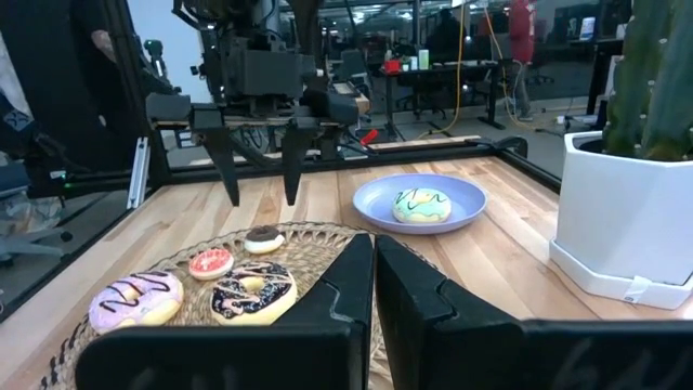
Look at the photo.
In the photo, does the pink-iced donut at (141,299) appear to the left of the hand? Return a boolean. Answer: true
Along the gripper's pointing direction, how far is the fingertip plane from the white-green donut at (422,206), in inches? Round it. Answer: 14
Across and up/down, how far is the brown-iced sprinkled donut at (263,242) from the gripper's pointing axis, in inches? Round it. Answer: 4 to the left; 6 down
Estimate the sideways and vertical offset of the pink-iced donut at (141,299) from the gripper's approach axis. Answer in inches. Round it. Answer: 8 to the left; 6 down
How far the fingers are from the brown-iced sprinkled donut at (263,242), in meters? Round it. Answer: 0.35
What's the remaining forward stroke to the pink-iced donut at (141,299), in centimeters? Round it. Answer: 18
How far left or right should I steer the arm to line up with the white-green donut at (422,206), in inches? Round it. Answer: 4 to the right
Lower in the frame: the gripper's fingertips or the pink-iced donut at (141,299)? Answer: the pink-iced donut at (141,299)
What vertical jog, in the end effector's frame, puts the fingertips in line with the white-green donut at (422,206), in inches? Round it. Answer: 5 down
